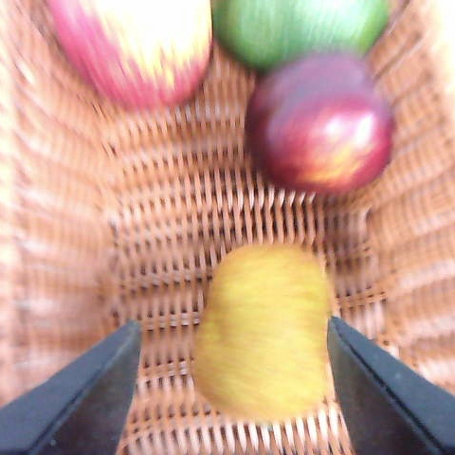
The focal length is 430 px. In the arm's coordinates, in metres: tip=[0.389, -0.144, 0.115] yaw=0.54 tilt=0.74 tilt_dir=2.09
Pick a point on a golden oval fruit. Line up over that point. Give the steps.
Golden oval fruit: pixel (262, 332)
Going straight down, the gripper lands at: (236, 347)
Gap right in the picture ≈ 0.009 m
Gap up in the picture ≈ 0.005 m
Picture right, in the arm's axes = (cos(yaw), sin(yaw)) = (cos(0.54), sin(0.54)) = (0.858, 0.514)
Picture up, in the arm's axes = (-sin(yaw), cos(yaw)) = (-0.514, 0.858)
Move = gap right × picture right + gap up × picture up = 0.009 × (0.858, 0.514) + 0.005 × (-0.514, 0.858) = (0.005, 0.009) m
New position = tip + move = (0.389, -0.144) + (0.005, 0.009) = (0.394, -0.135) m
Distance to move = √(0.005² + 0.009²) = 0.010 m
Lined up to begin with (within 0.02 m)? 0.010 < 0.02, so yes
